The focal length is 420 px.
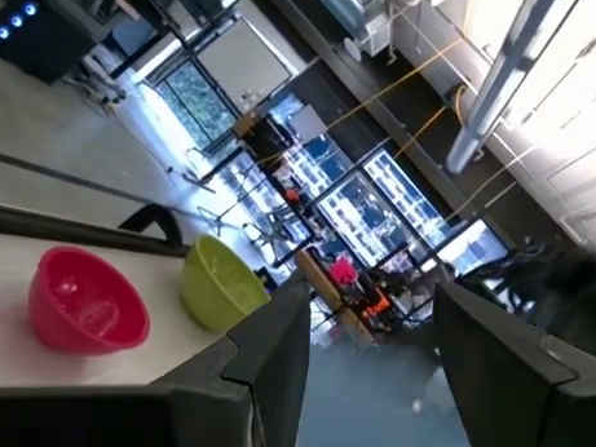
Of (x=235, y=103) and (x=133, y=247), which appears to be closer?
(x=133, y=247)

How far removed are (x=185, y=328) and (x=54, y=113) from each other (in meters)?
2.791

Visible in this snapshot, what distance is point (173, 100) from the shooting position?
463.1cm

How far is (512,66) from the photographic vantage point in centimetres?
220.6

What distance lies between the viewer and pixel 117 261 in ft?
1.950

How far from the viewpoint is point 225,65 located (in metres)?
4.623

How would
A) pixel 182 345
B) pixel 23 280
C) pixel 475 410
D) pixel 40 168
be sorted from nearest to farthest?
pixel 475 410
pixel 23 280
pixel 182 345
pixel 40 168

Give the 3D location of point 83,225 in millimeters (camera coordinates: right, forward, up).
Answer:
(-270, 551, -3)

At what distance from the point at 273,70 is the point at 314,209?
163.6cm

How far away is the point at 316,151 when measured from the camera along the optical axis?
435.9 cm

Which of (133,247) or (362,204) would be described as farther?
(362,204)

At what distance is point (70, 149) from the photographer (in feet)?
8.850

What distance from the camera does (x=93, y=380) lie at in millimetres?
406

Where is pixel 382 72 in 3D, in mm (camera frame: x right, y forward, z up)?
(932, 4571, 1661)

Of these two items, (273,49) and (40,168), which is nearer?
(40,168)

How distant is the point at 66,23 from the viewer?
2.825m

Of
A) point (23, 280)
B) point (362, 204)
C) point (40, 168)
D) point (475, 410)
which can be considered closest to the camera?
point (475, 410)

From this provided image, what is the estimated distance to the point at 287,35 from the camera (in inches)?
183.94

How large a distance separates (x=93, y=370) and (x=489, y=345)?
1.420 feet

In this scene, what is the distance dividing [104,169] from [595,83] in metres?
3.398

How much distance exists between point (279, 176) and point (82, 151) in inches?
72.70

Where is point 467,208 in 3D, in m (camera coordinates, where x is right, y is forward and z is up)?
(1.784, 4.270, 0.157)

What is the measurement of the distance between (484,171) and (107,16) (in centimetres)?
367.7
